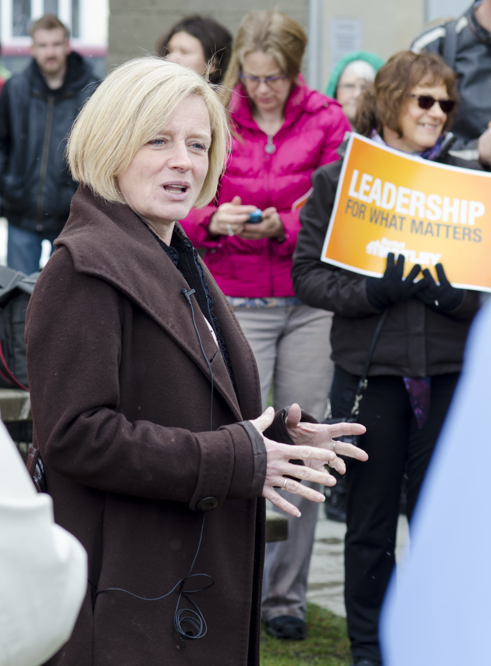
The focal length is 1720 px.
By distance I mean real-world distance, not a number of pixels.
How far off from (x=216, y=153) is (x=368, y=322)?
2.13 metres

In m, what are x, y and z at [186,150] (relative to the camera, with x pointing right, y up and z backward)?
(-0.14, 0.44, -4.11)

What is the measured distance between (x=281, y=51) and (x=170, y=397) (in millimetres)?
3868

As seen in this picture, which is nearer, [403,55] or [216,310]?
[216,310]

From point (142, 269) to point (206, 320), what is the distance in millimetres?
432

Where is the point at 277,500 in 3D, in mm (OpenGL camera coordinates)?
(66, -346, -3557)

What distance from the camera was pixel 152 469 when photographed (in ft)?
11.2

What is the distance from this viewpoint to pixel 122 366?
362cm

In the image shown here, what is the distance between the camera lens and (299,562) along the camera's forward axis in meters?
7.29

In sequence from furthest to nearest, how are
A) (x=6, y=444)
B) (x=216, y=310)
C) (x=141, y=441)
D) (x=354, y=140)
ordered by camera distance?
(x=354, y=140), (x=216, y=310), (x=141, y=441), (x=6, y=444)

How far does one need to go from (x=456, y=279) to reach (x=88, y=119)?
8.98 feet

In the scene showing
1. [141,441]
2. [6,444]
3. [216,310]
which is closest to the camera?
[6,444]

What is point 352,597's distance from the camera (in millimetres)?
6605

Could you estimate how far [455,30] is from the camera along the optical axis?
312 inches

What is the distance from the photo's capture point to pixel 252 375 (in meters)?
4.21

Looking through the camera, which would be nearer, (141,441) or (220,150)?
(141,441)

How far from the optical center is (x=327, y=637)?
7.32 m

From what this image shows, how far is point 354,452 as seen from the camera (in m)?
4.16

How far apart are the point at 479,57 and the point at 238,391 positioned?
415cm

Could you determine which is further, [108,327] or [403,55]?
[403,55]

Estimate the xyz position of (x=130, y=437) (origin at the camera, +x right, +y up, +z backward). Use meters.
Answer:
(-0.23, -0.21, -3.42)

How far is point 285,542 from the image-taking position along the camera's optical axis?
23.9ft

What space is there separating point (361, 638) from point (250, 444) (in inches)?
127
